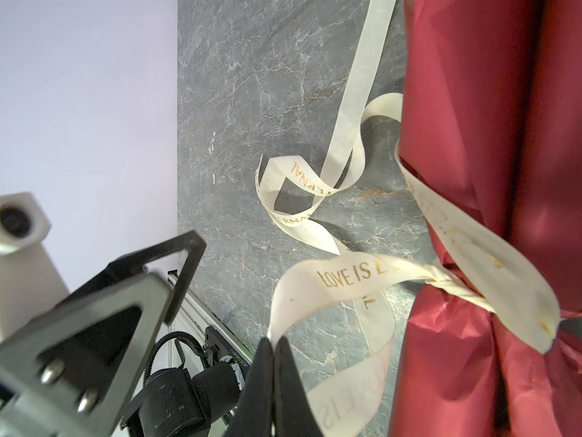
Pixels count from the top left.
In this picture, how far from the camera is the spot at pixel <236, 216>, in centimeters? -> ~36.4 centimeters
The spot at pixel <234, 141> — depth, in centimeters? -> ~35.1 centimeters
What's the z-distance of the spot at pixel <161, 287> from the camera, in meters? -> ~0.119 meters
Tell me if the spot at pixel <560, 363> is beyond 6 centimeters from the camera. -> yes
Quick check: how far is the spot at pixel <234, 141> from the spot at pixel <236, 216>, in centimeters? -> ~10.5 centimeters
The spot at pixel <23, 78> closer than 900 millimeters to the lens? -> yes
